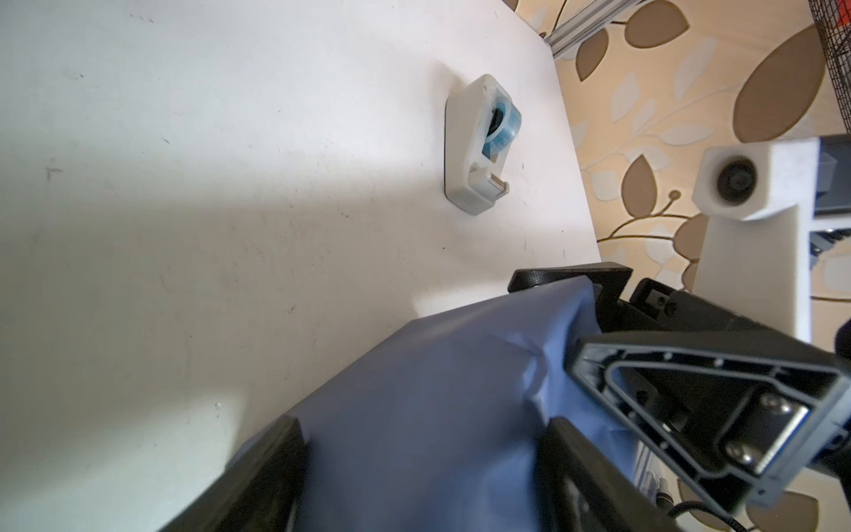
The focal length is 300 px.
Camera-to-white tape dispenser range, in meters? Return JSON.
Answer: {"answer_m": 0.280}
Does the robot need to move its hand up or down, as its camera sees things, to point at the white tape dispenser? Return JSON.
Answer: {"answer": "up"}
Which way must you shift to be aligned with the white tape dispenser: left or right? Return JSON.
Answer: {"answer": "right"}
